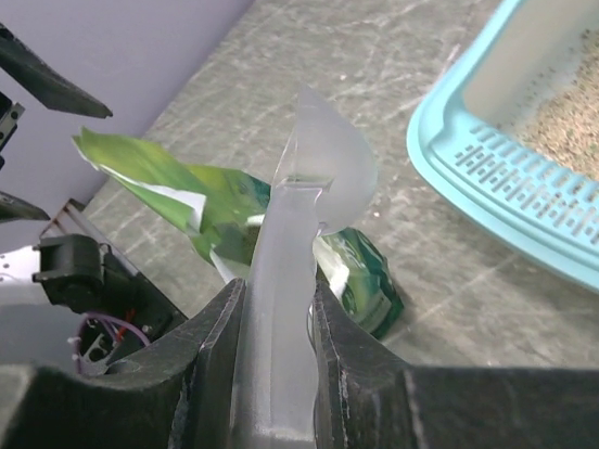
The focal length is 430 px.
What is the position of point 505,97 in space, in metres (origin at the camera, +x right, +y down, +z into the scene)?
(0.244, -0.151, 0.510)

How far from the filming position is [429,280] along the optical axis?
47.5 centimetres

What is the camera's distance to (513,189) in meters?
0.373

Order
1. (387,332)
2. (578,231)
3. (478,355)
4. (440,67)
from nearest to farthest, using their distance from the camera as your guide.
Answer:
1. (578,231)
2. (478,355)
3. (387,332)
4. (440,67)

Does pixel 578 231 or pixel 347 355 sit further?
pixel 578 231

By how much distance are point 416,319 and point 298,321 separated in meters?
0.365

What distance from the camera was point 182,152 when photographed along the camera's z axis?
750 mm

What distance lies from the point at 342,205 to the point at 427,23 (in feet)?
1.884

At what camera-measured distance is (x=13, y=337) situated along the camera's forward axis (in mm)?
711

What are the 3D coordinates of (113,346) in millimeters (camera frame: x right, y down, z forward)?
(-270, 177, 607)

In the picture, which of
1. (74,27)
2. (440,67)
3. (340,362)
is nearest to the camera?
(340,362)

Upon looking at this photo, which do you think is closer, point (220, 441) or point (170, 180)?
point (220, 441)

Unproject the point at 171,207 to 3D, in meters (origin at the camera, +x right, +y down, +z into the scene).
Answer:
(-0.082, -0.011, 0.274)

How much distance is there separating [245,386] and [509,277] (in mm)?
403

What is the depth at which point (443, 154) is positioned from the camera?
41.5 cm

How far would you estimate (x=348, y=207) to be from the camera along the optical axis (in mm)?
191

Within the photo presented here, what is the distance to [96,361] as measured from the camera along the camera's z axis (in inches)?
24.04

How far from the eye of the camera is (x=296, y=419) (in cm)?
10.8

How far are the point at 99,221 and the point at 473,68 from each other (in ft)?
2.127

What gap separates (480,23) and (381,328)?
454 mm

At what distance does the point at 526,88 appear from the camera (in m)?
0.522

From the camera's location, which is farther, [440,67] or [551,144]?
[440,67]

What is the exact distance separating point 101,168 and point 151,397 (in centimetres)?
26.3
